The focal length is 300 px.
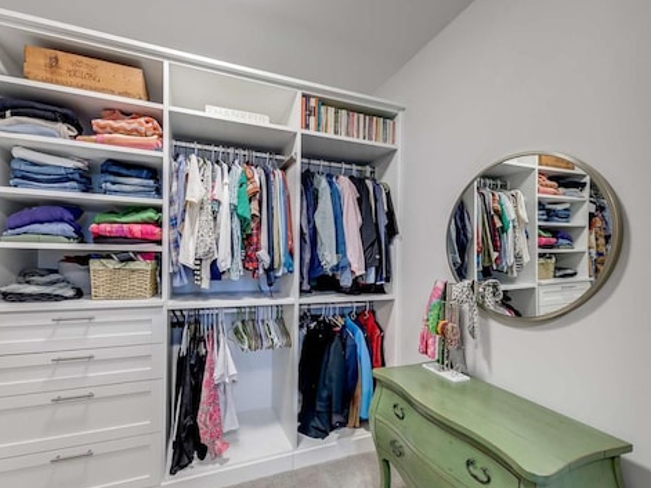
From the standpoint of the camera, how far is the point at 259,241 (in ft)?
5.59

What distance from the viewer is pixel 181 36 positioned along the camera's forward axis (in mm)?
1785

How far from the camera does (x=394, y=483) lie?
1.64m

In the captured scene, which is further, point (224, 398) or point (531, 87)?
point (224, 398)

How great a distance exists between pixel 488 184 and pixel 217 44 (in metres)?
1.77

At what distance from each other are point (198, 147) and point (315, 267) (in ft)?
3.46

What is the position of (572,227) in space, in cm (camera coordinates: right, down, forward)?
(94, -6, 123)

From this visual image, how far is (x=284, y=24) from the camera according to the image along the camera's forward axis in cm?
175

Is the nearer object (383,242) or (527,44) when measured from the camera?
(527,44)

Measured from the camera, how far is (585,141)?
47.4 inches

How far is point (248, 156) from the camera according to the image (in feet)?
6.73

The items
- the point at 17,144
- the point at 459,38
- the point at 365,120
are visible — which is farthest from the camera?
the point at 365,120

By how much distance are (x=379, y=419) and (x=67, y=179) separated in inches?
75.5

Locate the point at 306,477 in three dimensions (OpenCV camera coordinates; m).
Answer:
(-0.12, 1.35, 1.66)

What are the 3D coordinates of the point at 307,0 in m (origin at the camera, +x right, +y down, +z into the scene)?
(-0.11, -1.24, 1.61)

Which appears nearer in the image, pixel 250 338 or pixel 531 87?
pixel 531 87

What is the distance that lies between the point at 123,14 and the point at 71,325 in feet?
5.38

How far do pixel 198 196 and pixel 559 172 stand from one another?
161cm

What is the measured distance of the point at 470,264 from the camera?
1.60 meters

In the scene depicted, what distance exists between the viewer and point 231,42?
6.10 ft

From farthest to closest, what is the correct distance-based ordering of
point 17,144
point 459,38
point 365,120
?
point 365,120 > point 459,38 > point 17,144

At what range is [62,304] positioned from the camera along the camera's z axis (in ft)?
4.22

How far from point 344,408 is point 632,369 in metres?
1.39
